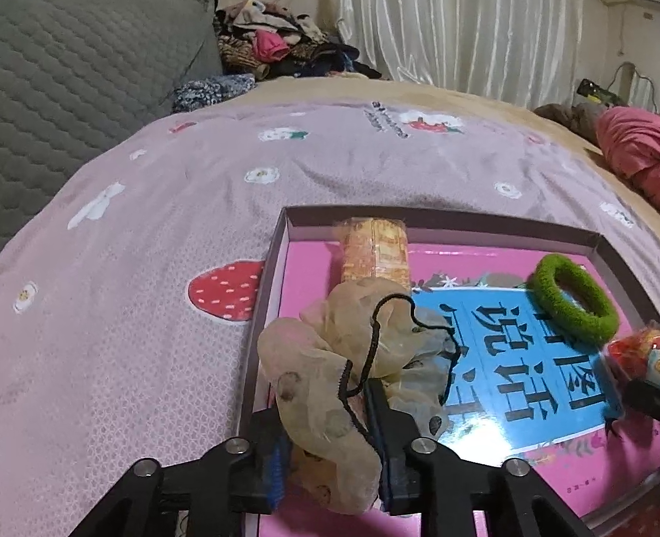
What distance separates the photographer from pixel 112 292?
0.19 m

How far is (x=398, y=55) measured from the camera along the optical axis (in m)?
1.78

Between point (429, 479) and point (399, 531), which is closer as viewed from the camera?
point (429, 479)

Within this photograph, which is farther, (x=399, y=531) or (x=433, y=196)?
(x=433, y=196)

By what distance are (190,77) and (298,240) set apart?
108.6cm

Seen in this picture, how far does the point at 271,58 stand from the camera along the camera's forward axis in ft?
3.94

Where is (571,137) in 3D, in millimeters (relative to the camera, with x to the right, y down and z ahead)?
(902, -537, 831)

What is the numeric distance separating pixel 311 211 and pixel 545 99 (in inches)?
118.51

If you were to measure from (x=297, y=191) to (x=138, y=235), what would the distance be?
0.15 m

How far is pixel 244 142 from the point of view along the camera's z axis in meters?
0.39

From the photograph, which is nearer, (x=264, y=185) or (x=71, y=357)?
(x=71, y=357)

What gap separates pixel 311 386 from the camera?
8.8 centimetres

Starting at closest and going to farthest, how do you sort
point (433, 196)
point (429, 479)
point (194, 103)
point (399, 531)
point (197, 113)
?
point (429, 479) → point (399, 531) → point (433, 196) → point (197, 113) → point (194, 103)

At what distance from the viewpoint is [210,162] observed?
1.140 ft

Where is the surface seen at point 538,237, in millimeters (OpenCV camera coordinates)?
(181, -32, 227)

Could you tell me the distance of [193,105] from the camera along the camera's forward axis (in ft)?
2.66

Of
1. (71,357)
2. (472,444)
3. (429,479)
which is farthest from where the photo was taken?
(71,357)

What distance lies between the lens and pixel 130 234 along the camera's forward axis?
0.799ft

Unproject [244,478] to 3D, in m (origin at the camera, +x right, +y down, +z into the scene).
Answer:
(-0.023, 0.053, 0.064)

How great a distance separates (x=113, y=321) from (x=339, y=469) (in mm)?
179

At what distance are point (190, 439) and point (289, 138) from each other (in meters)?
0.38

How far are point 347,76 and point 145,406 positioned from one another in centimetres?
170.9

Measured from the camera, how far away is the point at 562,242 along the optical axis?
227 mm
